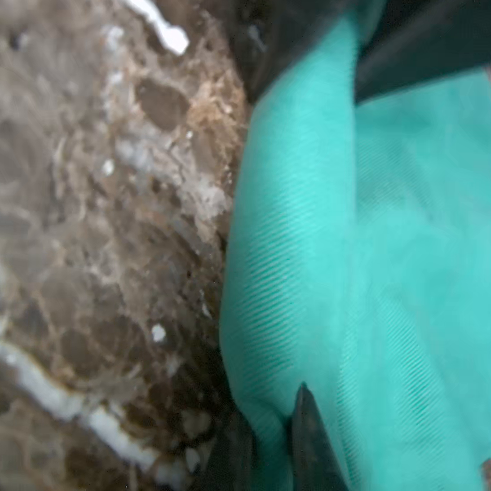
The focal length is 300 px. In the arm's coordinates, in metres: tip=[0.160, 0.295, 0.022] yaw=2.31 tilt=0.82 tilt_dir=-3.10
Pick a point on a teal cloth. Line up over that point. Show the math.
Teal cloth: at (414, 284)
Going straight down, the gripper lands at: (249, 385)
Gap right in the image ~ 0.076 m
Gap up in the image ~ 0.032 m
Image right, in the arm's axes = (cos(yaw), sin(yaw)) = (cos(2.31), sin(2.31)) = (-0.674, 0.739)
Image up, in the arm's axes = (-sin(yaw), cos(yaw)) = (-0.739, -0.674)
Move = gap right * image right + gap up * image up = 0.076 * (-0.674, 0.739) + 0.032 * (-0.739, -0.674) = (-0.075, 0.035) m
New position = tip + move = (0.160, 0.295) + (-0.075, 0.035) = (0.085, 0.330) m
Length of the move = sqrt((-0.075)**2 + 0.035**2) = 0.083 m
Lined up before the move (within 0.02 m)? 0.083 >= 0.02, so no
